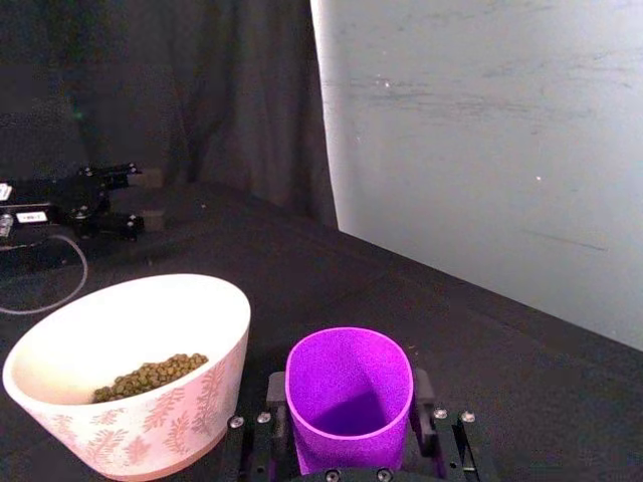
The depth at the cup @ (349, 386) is 17.2 cm.
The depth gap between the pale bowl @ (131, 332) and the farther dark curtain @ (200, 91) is 54.5 cm.
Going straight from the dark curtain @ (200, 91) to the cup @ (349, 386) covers 81.1 cm.
